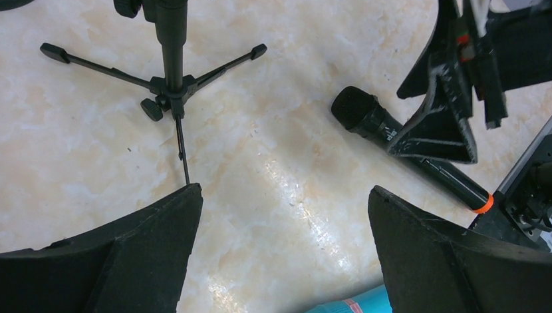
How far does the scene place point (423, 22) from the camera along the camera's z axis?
0.45 metres

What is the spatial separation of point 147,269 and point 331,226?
249 millimetres

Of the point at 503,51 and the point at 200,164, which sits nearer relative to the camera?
the point at 503,51

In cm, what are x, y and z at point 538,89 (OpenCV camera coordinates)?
(46.9, -12.0, 49.8)

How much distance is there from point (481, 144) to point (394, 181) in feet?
0.58

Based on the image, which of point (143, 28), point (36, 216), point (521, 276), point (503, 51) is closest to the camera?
point (521, 276)

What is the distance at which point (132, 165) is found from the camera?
27.2 cm

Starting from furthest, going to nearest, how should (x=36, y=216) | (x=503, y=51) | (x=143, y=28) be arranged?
(x=143, y=28)
(x=36, y=216)
(x=503, y=51)

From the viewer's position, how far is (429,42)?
281mm

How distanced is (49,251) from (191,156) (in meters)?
0.23

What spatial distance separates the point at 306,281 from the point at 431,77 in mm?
222

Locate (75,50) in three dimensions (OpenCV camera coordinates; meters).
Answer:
(-0.195, -0.103, 0.280)

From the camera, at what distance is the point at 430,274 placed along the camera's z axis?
8.3cm

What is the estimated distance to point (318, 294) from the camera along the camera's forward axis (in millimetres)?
295

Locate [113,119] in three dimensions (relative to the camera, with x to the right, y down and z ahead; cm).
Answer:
(-15.5, -3.5, 27.6)

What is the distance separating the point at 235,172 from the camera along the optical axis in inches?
11.80

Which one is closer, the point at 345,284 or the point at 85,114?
the point at 85,114

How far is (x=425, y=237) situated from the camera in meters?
0.09

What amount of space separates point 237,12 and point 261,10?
0.104 feet

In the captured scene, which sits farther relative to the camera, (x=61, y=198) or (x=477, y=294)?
(x=61, y=198)

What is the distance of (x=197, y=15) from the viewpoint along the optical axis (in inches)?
12.98

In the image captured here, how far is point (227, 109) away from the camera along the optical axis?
31.3 cm

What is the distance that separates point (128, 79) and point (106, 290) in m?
0.24
